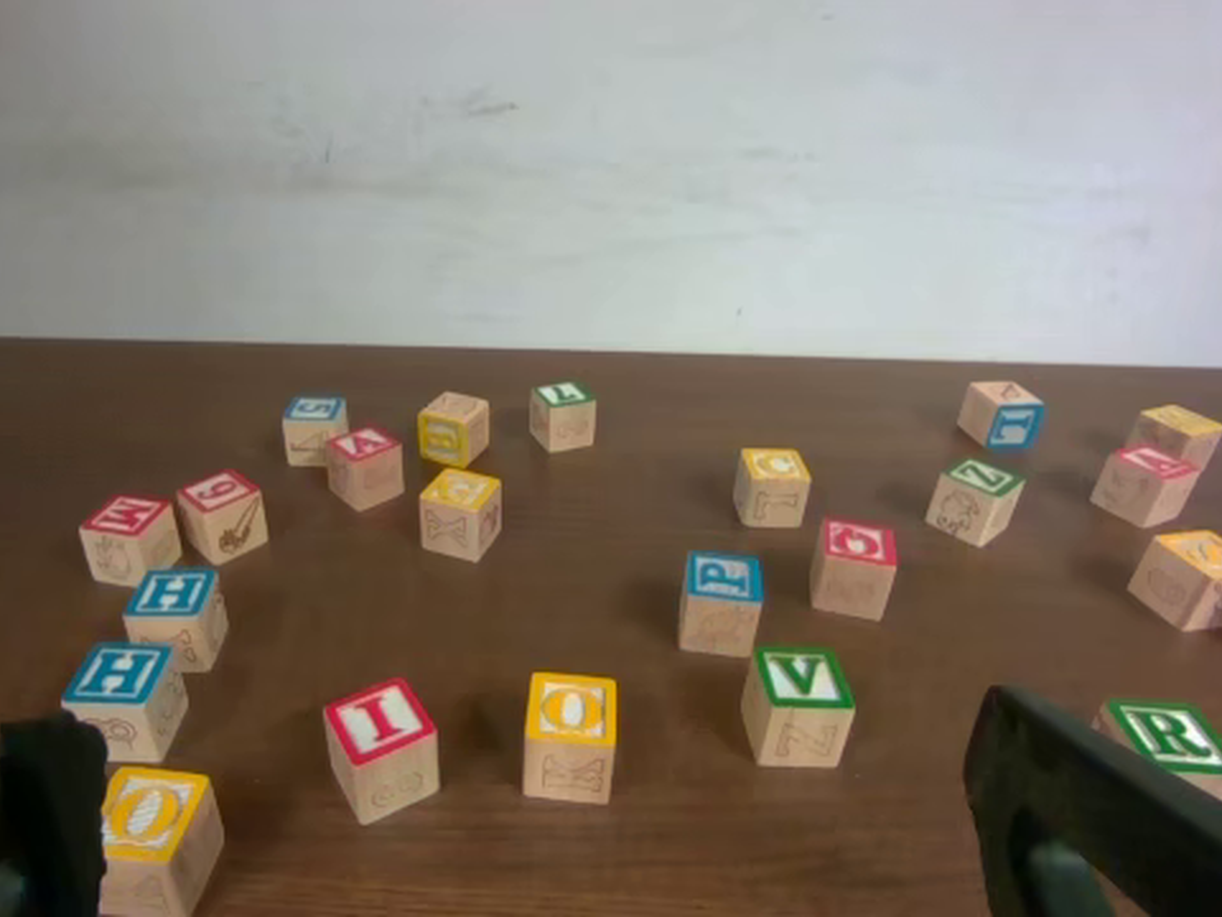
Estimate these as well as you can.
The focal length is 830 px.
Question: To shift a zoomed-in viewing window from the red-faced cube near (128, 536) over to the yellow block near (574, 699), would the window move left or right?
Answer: right

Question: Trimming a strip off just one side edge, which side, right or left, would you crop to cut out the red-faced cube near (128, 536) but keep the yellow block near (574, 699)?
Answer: left

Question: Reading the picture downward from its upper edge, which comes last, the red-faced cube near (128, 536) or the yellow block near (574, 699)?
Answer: the yellow block

